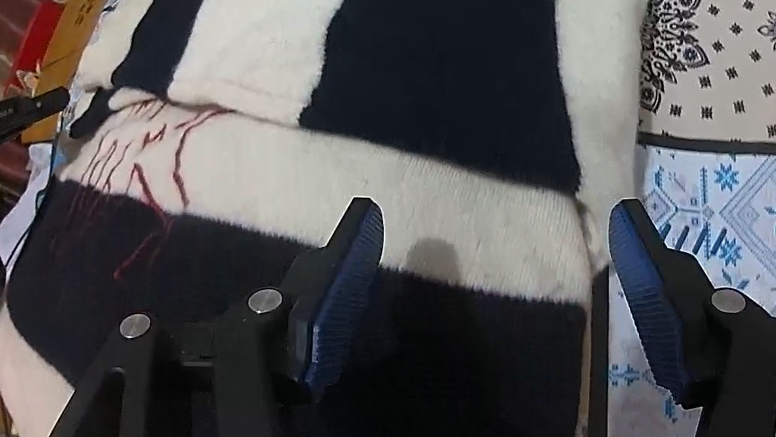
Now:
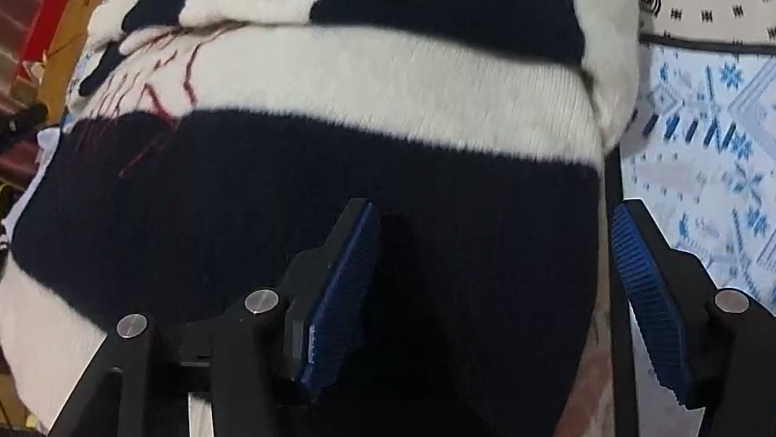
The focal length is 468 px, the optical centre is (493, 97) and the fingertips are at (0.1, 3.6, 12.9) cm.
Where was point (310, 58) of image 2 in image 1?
[302, 172]
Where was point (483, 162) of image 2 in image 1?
[474, 299]
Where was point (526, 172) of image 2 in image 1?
[516, 311]
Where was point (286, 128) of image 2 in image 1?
[279, 254]
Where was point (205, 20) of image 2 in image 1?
[193, 101]
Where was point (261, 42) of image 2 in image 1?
[251, 139]
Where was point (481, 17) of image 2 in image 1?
[476, 139]
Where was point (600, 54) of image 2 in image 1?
[595, 180]
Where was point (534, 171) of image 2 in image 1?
[524, 310]
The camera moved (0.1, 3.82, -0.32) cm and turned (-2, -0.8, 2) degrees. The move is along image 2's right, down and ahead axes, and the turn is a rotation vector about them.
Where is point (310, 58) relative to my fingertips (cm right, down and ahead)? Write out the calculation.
Match in image 1: (302, 172)
Lens distortion: too large to triangulate
Depth by eye: about 16.3 cm
Right of the camera: about -6.7 cm
Down from the camera: about -1.4 cm
From the fingertips = (right, down, depth) - fingertips = (-6.7, -1.4, 16.3) - (0.1, 3.6, 12.9) = (-6.8, -5.0, 3.4) cm
Would closing now pinch that exact spot? no
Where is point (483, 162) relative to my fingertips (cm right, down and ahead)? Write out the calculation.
Match in image 1: (474, 299)
Lens distortion: too large to triangulate
Depth by eye: about 13.7 cm
Right of the camera = (x - centre x) * depth / focal length = (483 - 493) * 13.7 / 468 = -0.3 cm
Down from the camera = (y - centre y) * depth / focal length = (162 - 97) * 13.7 / 468 = 1.9 cm
From the fingertips = (right, down, depth) - fingertips = (-0.3, 1.9, 13.7) - (0.1, 3.6, 12.9) = (-0.4, -1.7, 0.8) cm
Would closing now pinch that exact spot? maybe
